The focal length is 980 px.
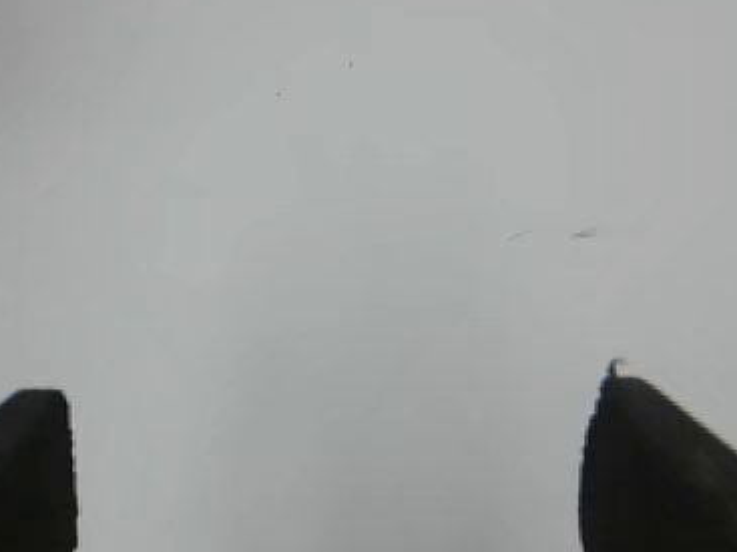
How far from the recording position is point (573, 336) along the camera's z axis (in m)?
0.375

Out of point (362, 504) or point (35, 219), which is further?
point (35, 219)

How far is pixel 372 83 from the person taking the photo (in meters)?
0.430

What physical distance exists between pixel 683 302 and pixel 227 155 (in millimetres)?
191

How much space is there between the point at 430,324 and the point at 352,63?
0.133m

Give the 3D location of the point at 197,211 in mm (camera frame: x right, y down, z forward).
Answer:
(-68, -26, 389)

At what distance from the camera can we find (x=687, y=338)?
379mm

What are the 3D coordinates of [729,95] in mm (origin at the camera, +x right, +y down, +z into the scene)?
(161, -81, 445)

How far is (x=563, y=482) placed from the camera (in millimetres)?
345

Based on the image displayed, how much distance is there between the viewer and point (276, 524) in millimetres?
328

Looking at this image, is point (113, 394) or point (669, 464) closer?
point (669, 464)

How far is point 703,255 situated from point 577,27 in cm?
12.8

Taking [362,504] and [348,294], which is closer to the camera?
[362,504]

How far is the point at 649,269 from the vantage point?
0.394m

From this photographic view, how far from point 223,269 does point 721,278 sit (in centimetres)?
19.6

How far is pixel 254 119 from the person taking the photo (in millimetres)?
414

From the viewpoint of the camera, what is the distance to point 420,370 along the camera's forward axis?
0.362 metres

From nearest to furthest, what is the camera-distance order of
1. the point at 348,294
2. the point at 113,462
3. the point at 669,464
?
1. the point at 669,464
2. the point at 113,462
3. the point at 348,294

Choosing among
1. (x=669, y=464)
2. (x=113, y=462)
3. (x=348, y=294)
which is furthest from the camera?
(x=348, y=294)

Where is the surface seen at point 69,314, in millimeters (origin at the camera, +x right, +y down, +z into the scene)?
(-110, 14, 361)

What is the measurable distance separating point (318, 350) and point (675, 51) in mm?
227

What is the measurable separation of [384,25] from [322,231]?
117mm

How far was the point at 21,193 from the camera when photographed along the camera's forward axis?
386 millimetres
